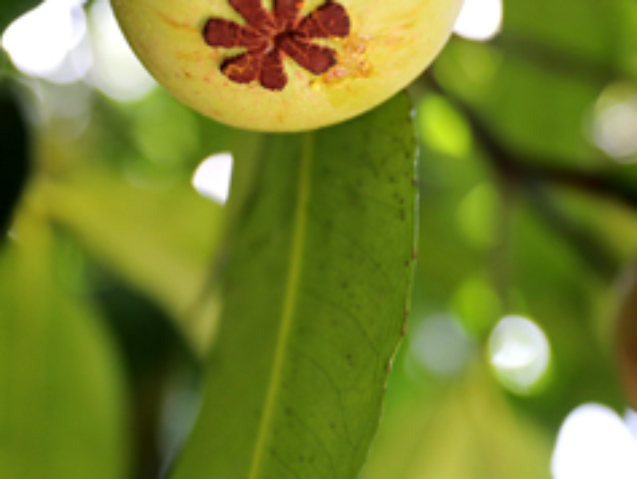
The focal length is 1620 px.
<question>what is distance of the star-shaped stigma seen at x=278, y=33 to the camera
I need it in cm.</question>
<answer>Around 24.6 cm.</answer>
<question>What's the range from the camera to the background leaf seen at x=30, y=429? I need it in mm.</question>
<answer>Looks like 417 mm.</answer>
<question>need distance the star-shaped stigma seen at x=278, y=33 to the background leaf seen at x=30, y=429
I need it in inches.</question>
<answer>My estimate is 8.2 in.</answer>
